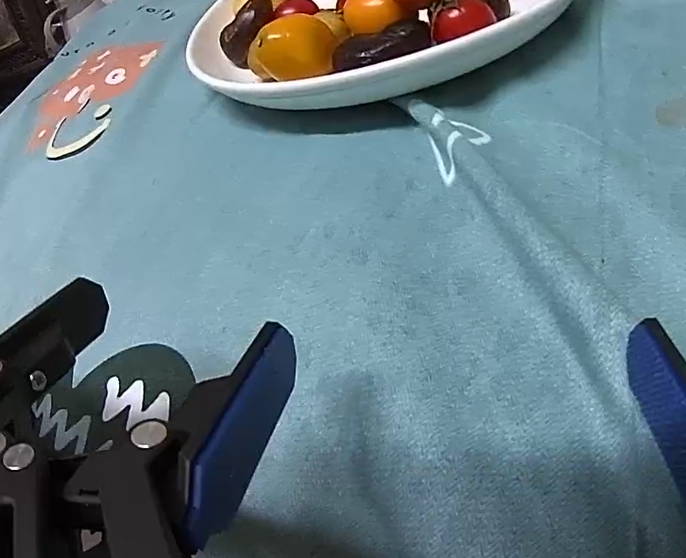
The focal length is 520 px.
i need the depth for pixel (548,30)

21.7 centimetres

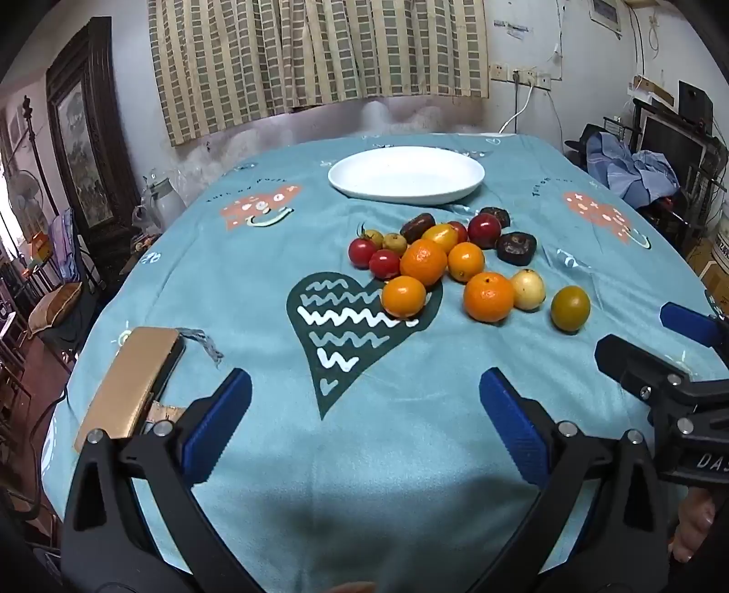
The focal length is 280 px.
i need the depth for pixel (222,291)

28.3 centimetres

